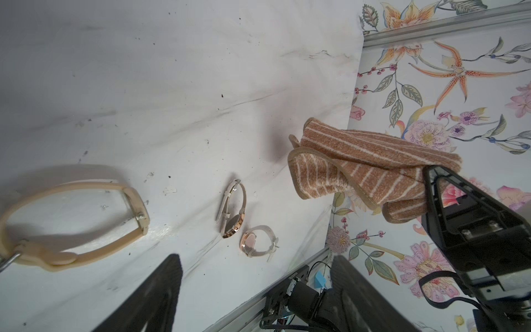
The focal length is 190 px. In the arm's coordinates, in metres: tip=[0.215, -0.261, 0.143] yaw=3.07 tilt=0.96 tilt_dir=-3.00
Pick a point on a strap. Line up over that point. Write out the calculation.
Strap: pixel (54, 261)
Where the gripper would land: (147, 196)
Error right in the picture ≈ -0.062 m
Error up in the picture ≈ -0.010 m
Picture right, in the arm's axes = (cos(yaw), sin(yaw)) = (cos(3.07), sin(3.07)) = (-0.997, 0.072)
Picture up, in the arm's axes = (-sin(yaw), cos(yaw)) = (-0.072, -0.997)
Move = error right × picture right + error up × picture up = -0.062 × (-0.997, 0.072) + (-0.010) × (-0.072, -0.997) = (0.063, 0.006) m
Target = tip + move = (0.215, -0.261) + (0.063, 0.006) = (0.278, -0.255) m
Length of the move = √(0.063² + 0.006²) = 0.063 m
Lined up to begin with (within 0.02 m)? 0.063 ≥ 0.02, so no
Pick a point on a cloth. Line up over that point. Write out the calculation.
Cloth: pixel (373, 164)
Where the gripper would land: (147, 196)
Error right in the picture ≈ 0.166 m
Error up in the picture ≈ 0.015 m
Picture right, in the arm's axes = (cos(yaw), sin(yaw)) = (cos(3.07), sin(3.07)) = (-0.997, 0.072)
Picture up, in the arm's axes = (-sin(yaw), cos(yaw)) = (-0.072, -0.997)
Move = error right × picture right + error up × picture up = 0.166 × (-0.997, 0.072) + 0.015 × (-0.072, -0.997) = (-0.167, -0.003) m
Target = tip + move = (0.215, -0.261) + (-0.167, -0.003) = (0.048, -0.264) m
Length of the move = √((-0.167)² + (-0.003)²) = 0.167 m
Lined up to begin with (within 0.02 m)? 0.167 ≥ 0.02, so no
